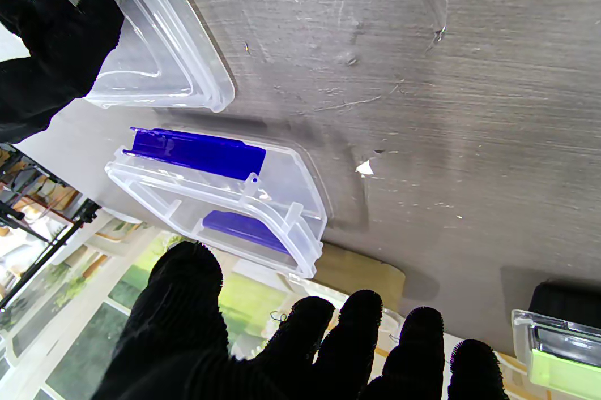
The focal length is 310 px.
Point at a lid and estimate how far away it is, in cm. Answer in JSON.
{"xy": [227, 188], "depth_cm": 22.5}
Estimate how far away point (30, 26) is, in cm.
15.4
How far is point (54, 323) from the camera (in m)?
0.81
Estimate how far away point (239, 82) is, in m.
0.21
